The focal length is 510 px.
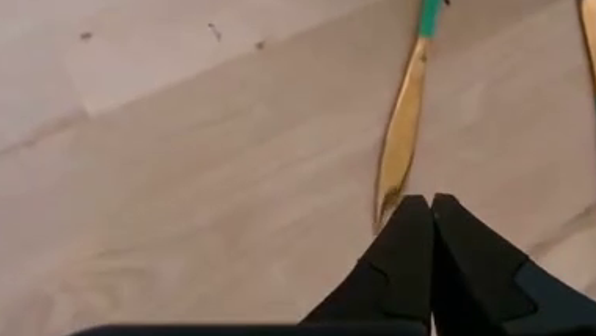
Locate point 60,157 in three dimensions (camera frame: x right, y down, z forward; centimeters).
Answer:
(-11.3, -0.6, 26.3)

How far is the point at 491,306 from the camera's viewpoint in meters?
0.06

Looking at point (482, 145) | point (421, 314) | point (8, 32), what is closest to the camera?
point (421, 314)

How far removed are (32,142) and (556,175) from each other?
30.9cm

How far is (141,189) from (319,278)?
107mm

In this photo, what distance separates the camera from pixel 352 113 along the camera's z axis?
294 mm

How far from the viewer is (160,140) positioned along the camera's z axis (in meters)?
0.27

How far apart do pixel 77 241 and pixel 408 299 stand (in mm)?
237

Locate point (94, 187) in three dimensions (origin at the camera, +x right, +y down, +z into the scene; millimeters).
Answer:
(-98, 9, 267)

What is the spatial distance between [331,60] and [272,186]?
0.08 metres

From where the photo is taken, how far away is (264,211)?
0.29 metres

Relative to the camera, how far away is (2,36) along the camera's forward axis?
0.26 metres

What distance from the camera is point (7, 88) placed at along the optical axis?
0.843 ft

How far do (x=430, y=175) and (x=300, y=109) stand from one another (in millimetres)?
91

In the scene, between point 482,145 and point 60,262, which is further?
point 482,145

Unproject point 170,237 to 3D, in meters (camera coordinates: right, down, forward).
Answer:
(-0.064, 0.035, 0.276)

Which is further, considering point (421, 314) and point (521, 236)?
point (521, 236)

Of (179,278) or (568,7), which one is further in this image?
(568,7)

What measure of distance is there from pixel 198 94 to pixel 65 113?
62 millimetres

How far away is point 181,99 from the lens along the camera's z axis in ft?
0.90

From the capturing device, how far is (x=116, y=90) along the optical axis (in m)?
0.27

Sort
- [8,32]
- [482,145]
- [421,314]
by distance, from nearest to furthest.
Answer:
[421,314]
[8,32]
[482,145]

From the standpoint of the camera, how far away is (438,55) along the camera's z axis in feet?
1.00
